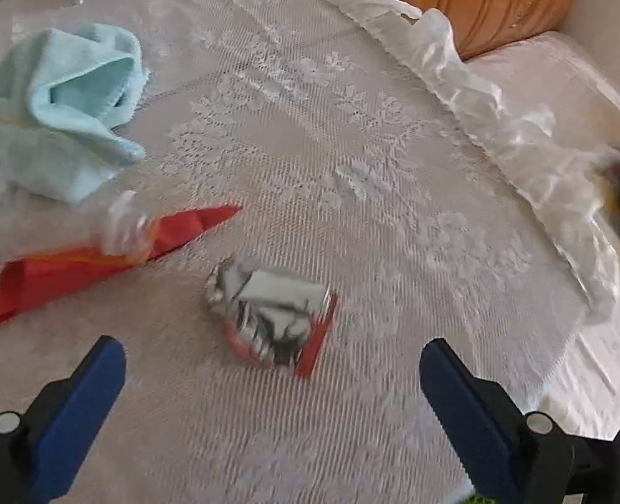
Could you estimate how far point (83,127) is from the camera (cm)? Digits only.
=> 16.1
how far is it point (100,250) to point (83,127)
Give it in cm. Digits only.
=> 6.6
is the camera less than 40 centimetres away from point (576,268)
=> Yes.
